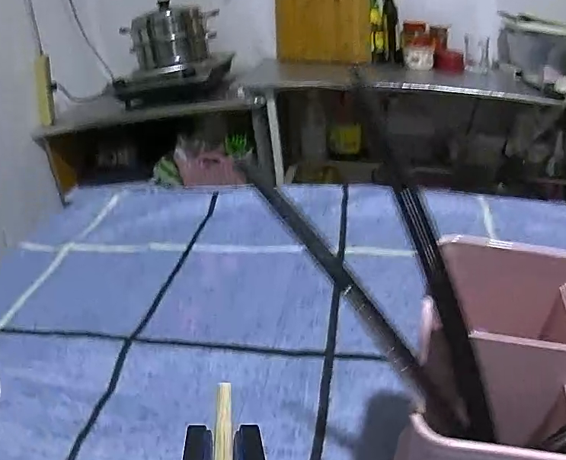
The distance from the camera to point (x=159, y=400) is 31 cm.
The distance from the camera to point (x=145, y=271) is 46 cm.
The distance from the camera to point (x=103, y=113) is 134 cm.
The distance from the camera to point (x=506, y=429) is 19 cm.
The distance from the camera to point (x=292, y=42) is 152 cm.
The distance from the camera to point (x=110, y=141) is 148 cm.
